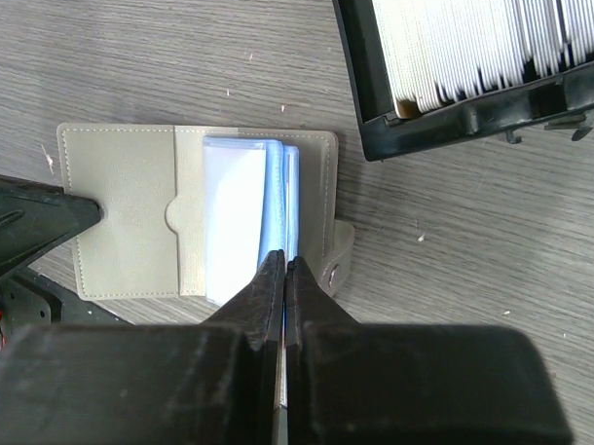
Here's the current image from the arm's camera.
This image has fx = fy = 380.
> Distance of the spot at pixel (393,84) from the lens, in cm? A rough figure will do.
~12 centimetres
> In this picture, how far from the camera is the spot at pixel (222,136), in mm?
~210 millimetres
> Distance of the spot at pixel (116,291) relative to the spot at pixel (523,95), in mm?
~225 millimetres
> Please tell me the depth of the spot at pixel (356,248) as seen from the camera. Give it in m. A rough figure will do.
~0.19 metres
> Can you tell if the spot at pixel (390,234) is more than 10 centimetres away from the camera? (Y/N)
Y
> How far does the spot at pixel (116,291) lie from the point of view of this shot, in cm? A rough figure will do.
~23 centimetres
